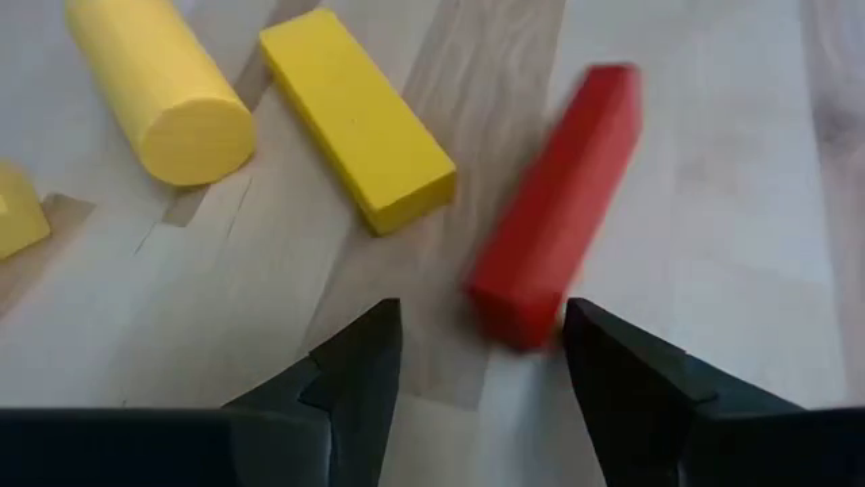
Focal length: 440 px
Prompt: Putting the yellow block at pixel (395, 167) into the spot the long red block at pixel (527, 265) currently occupies means moving it which way in the image, left or right?
Options: left | right
Response: right

Prompt: Trimming the image upward from its lower edge, which of the yellow block at pixel (395, 167) or the long red block at pixel (527, 265) is the first to be trimmed off?
Options: the yellow block | the long red block
Response: the long red block

Prompt: Someone meant to say 'the right one' of the long red block at pixel (527, 265) and the yellow bar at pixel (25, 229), as the camera sees them, but said 'the left one' by mistake. Which did they intend, the long red block at pixel (527, 265) or the yellow bar?
Options: the long red block | the yellow bar
Response: the long red block

Prompt: If the robot was trying to centre the yellow bar, did its aim overshoot to the left?
Options: no | yes
Response: no

